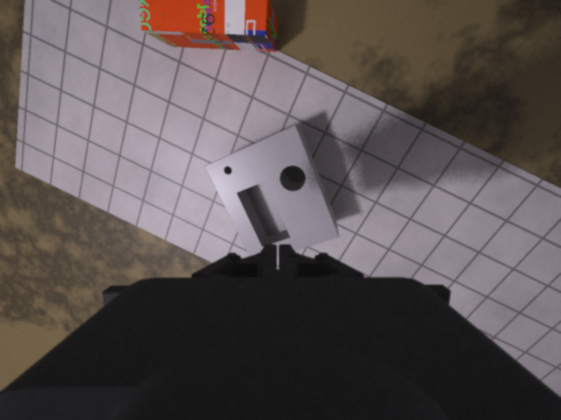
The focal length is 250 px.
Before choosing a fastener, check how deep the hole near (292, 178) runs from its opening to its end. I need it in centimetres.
3.6cm

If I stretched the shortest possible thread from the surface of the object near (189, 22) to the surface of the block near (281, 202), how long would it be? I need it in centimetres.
6.0cm

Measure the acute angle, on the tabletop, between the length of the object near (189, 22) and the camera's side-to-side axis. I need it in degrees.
4°

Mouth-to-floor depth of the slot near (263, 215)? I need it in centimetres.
2.3cm

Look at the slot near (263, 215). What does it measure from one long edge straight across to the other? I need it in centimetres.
2.7cm

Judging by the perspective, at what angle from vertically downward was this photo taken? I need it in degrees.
20°

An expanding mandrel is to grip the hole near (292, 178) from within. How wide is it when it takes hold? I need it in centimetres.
2.0cm

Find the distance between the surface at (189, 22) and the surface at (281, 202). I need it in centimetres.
14.1cm

